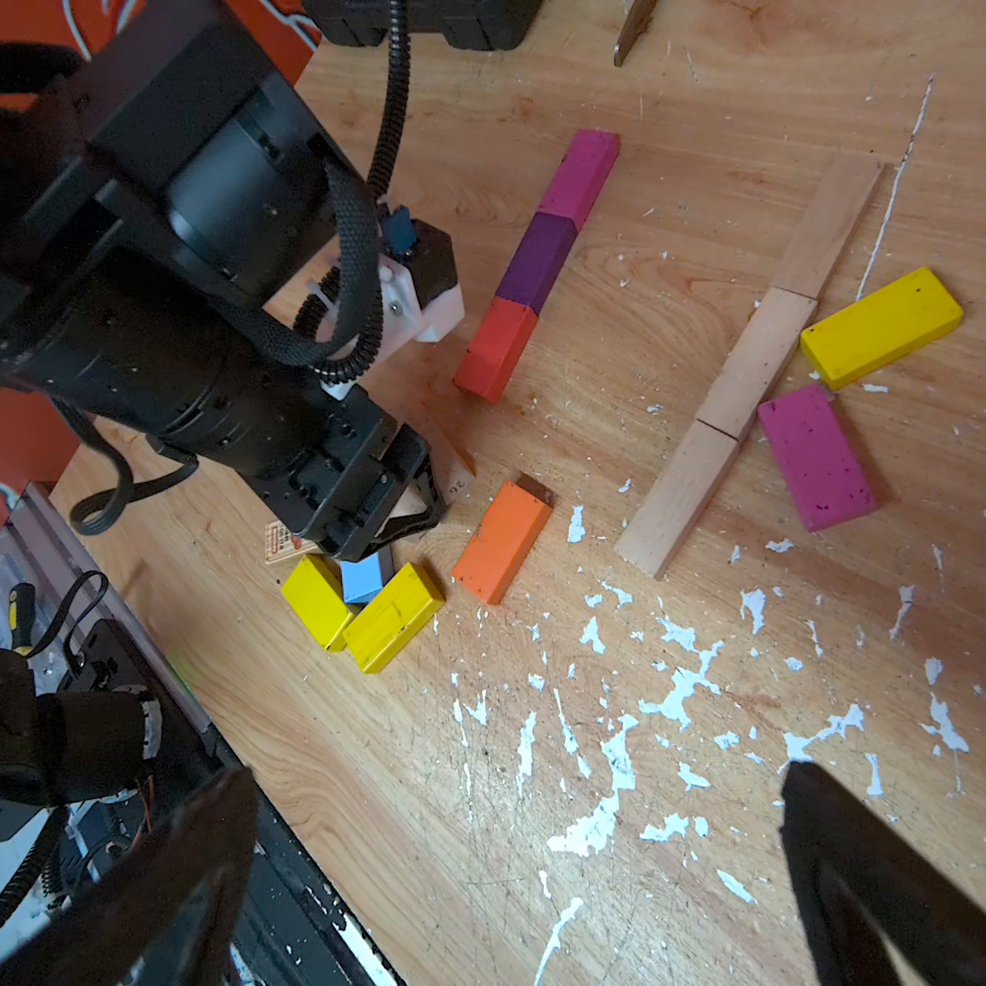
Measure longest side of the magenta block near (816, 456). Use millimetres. ~61 mm
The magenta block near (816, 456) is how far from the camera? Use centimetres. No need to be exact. ~26 cm
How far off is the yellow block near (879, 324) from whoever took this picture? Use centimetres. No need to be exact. ~26 cm
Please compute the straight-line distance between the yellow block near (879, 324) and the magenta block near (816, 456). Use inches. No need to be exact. ~3 in
